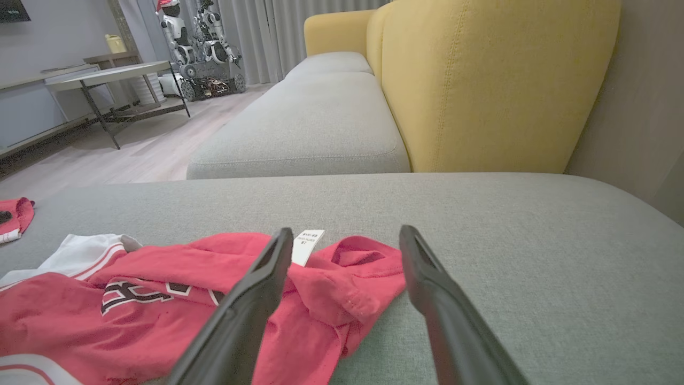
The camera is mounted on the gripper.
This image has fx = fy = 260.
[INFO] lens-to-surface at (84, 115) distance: 82.7 in
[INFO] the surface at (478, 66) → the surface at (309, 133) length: 15.4 in
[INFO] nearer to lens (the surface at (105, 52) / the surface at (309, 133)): The surface at (309, 133)
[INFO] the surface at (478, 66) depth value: 17.4 in
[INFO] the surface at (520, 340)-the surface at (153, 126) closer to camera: The surface at (520, 340)
